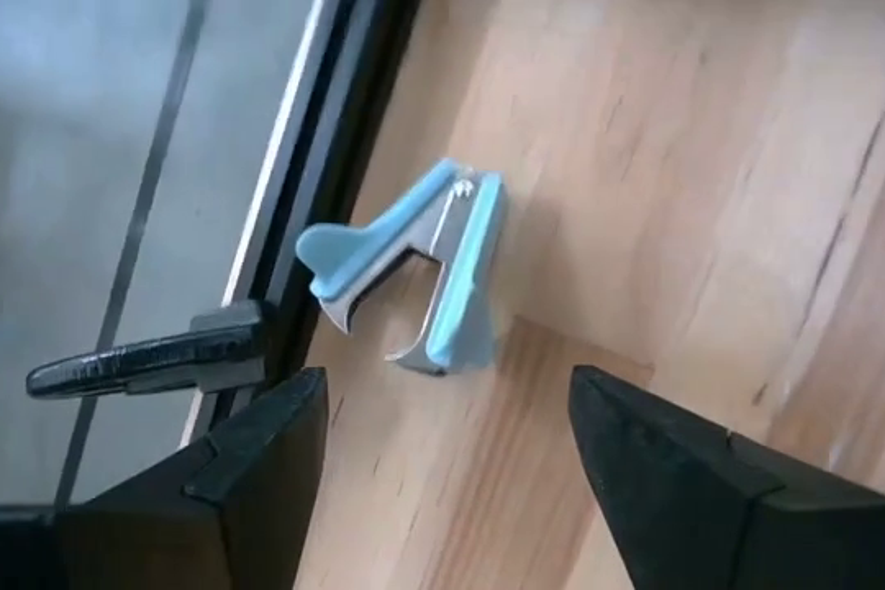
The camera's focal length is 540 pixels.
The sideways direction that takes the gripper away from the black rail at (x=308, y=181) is right.
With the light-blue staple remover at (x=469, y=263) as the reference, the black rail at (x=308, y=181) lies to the left in the picture.
